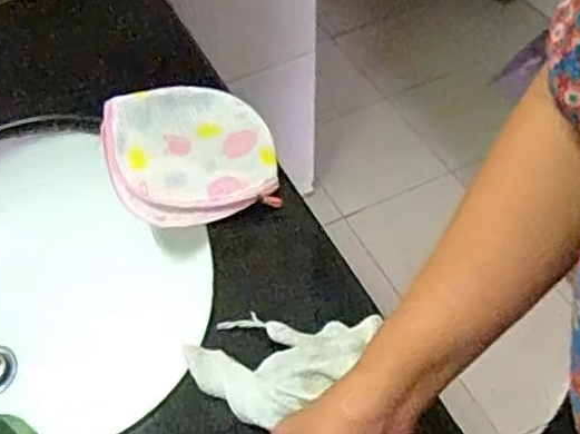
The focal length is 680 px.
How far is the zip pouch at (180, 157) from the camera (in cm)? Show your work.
Endpoints: (105, 157), (277, 157)
Real size ≈ 19.2 cm
Apparent size = 277 − 105 = 172 px
Depth = focal length × real size ÷ apparent size = 680 × 19.2 ÷ 172 = 75.9 cm
